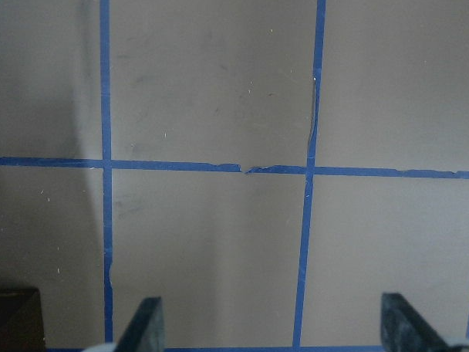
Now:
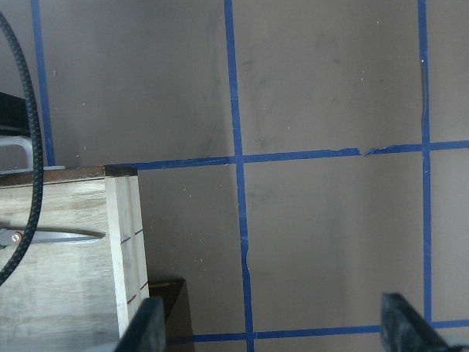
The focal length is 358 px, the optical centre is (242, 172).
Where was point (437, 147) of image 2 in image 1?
[321, 172]
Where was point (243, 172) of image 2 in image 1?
[110, 178]
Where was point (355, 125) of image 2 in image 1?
[239, 140]
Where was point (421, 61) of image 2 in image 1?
[313, 79]
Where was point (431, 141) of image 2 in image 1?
[316, 165]
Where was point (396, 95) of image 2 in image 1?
[284, 112]
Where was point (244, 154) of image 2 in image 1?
[112, 158]
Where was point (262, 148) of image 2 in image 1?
[134, 154]
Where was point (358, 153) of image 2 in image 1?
[238, 169]
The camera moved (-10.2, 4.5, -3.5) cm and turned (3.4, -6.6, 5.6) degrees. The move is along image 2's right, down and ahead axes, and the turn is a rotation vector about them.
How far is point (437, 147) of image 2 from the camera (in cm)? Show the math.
Same point in image 1: (321, 172)
Lens distortion: small
With the camera's turn undone = (321, 172) rotated by (-3.4, 6.6, -5.6) degrees = (366, 184)
Parallax in x = 366 - 437 = -71 px
Pixels from centre = 366 - 242 = 124 px
Depth = (focal length * move right - pixels from centre * move ahead) / parallax = (358 * (-10.2) - 124 * (-3.5)) / (-71) = (-3651.6 - (-434)) / (-71) = -3217.6 / (-71) = 45.3 cm
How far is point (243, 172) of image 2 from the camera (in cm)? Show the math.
Same point in image 1: (110, 178)
Lens distortion: small
With the camera's turn undone = (110, 178) rotated by (-3.4, 6.6, -5.6) degrees = (157, 209)
Parallax in x = 157 - 243 = -86 px
Pixels from centre = 157 - 242 = -85 px
Depth = (focal length * move right - pixels from centre * move ahead) / parallax = (358 * (-10.2) - (-85) * (-3.5)) / (-86) = (-3651.6 - 297.5) / (-86) = -3949.1 / (-86) = 45.9 cm
